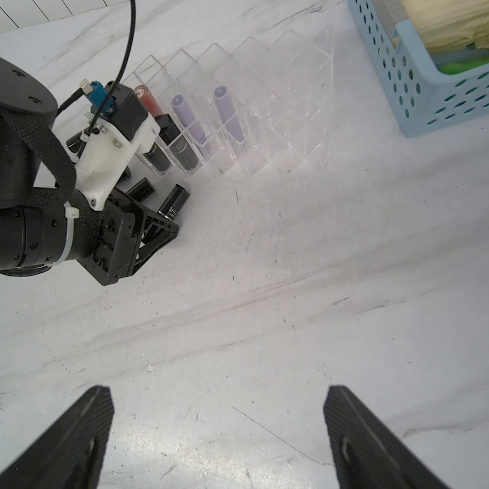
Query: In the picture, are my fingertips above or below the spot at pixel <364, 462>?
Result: above
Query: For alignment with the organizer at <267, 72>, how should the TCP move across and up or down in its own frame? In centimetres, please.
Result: right: 6; up: 12
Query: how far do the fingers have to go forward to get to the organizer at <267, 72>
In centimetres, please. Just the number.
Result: 34
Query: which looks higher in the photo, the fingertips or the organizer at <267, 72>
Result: the organizer at <267, 72>
